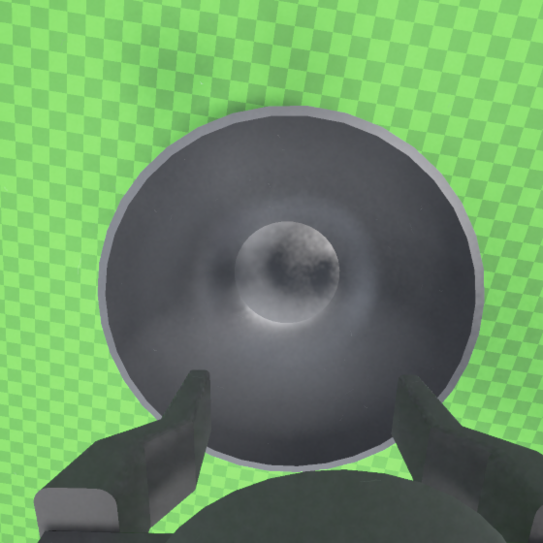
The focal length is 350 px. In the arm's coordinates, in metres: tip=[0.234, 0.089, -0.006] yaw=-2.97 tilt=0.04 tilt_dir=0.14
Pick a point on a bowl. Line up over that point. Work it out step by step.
Bowl: pixel (291, 283)
Spot straight below the gripper: (296, 306)
Error right in the picture ≈ -0.003 m
Error up in the picture ≈ 0.013 m
Picture right, in the arm's axes = (cos(yaw), sin(yaw)) = (cos(-2.97), sin(-2.97)) = (-0.985, -0.171)
Picture up, in the arm's axes = (-sin(yaw), cos(yaw)) = (0.171, -0.985)
Move = error right · picture right + error up · picture up = -0.003 · (-0.985, -0.171) + 0.013 · (0.171, -0.985) = (0.005, -0.012) m
Goal = tip + move = (0.234, 0.089) + (0.005, -0.012) = (0.239, 0.077) m
Length of the move = √(0.005² + (-0.012)²) = 0.013 m
Lined up before the move (within 0.02 m)? 0.013 < 0.02, so yes
